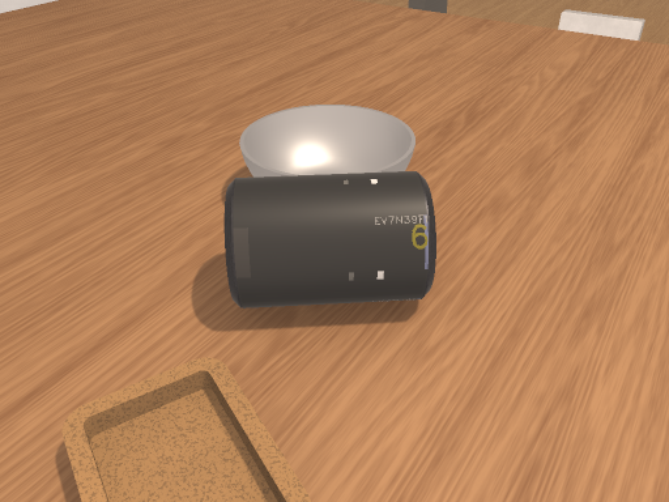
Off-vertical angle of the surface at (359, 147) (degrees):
38
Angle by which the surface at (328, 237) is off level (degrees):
54
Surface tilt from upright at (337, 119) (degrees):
17
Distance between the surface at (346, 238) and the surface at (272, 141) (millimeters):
191
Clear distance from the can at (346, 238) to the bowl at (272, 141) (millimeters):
18
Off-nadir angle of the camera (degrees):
55
